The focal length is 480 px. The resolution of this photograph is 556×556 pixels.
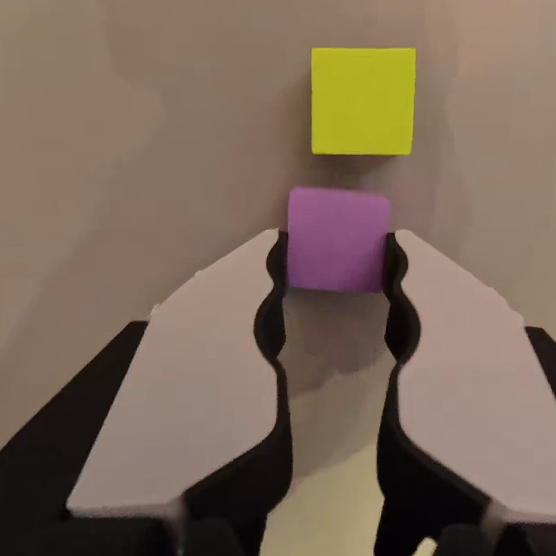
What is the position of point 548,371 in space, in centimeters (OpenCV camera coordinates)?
(4.7, 1.6, 7.8)

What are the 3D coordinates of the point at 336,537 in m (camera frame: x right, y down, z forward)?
(0.024, 0.099, 0.182)

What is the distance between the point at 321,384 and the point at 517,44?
122 mm

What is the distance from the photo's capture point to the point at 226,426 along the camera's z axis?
7.4 cm

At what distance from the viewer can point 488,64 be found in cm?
13.4

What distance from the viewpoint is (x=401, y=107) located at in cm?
11.7

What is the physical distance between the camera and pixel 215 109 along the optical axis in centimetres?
14.8

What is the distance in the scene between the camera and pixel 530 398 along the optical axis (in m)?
0.07

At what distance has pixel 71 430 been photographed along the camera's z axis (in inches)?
3.00

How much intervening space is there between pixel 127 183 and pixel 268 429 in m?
0.11

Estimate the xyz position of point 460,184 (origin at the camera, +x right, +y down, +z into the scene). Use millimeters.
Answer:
(58, -29, 144)

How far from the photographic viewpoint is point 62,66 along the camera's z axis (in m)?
0.15

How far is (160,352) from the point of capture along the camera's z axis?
0.09m

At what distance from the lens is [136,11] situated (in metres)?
0.14
